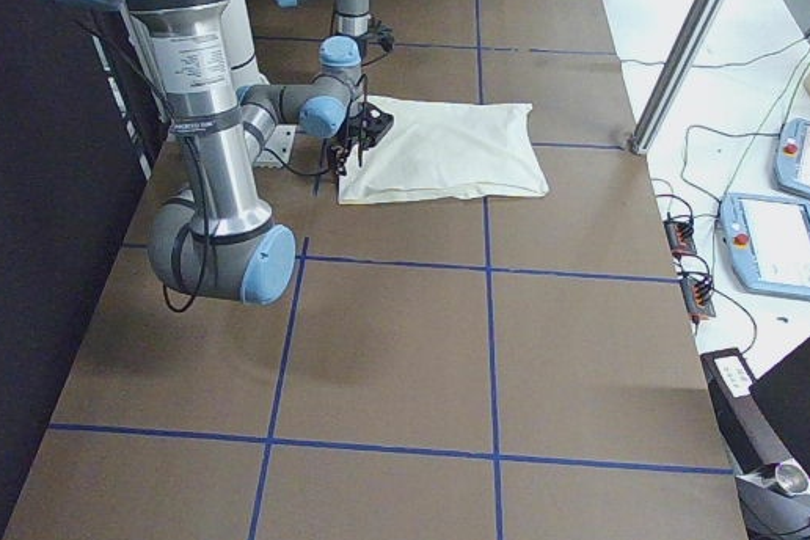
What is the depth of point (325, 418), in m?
1.05
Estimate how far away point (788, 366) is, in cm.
94.1
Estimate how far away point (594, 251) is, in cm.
126.8
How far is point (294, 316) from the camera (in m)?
1.16
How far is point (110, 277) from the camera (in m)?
1.24
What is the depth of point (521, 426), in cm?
103.9
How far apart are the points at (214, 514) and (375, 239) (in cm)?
63.7
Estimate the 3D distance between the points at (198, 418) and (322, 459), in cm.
24.0
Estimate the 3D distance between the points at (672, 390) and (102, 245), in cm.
120.1
